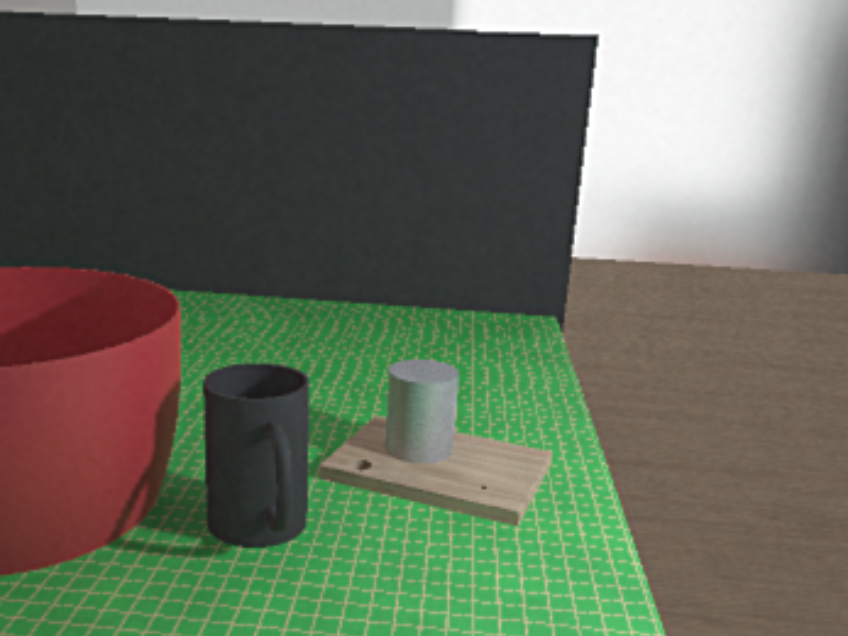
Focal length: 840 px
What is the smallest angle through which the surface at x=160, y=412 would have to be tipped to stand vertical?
5 deg
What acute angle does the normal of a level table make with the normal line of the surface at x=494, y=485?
0 deg
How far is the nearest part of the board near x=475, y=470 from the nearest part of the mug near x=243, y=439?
0.043 meters
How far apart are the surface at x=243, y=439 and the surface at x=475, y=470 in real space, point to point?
0.201 meters
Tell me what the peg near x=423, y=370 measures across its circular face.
0.054 meters
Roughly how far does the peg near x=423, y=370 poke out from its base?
0.066 meters
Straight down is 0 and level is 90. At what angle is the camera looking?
74 deg
